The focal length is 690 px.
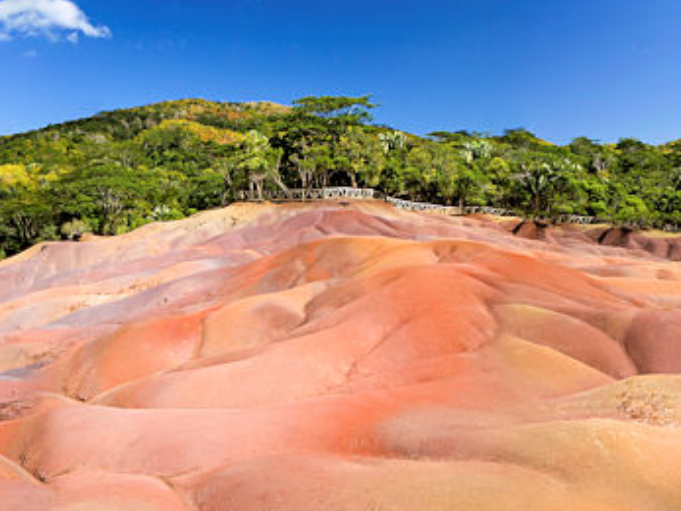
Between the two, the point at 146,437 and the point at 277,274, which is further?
the point at 277,274

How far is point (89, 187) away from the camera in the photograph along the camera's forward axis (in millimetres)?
68462

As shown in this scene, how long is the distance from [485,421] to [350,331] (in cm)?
852

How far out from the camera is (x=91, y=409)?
16915mm

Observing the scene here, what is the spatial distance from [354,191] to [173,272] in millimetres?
29023

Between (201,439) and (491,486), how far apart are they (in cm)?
626

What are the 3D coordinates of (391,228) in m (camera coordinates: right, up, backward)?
(3.73, 2.26, -60.94)

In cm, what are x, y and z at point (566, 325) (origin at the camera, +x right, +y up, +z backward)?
(660, -215, -2331)

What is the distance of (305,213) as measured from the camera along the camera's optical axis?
6235cm

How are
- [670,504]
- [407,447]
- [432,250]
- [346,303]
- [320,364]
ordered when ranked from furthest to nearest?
[432,250]
[346,303]
[320,364]
[407,447]
[670,504]

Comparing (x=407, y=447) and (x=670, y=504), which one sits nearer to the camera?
(x=670, y=504)

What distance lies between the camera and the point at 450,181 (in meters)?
81.4

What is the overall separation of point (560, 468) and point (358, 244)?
1094 inches

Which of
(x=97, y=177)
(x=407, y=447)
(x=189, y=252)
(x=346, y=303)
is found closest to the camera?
(x=407, y=447)

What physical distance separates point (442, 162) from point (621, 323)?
6020 centimetres

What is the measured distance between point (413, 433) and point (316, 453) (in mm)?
2077

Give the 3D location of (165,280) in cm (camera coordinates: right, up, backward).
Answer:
(-1174, -163, -4431)

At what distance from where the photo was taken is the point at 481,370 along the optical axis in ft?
65.7

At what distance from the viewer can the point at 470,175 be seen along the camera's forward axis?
83.1 meters

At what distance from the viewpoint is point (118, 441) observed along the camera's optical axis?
15.0m

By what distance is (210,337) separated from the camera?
1054 inches

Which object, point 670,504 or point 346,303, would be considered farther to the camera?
point 346,303

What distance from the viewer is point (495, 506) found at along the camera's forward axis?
11.2 metres
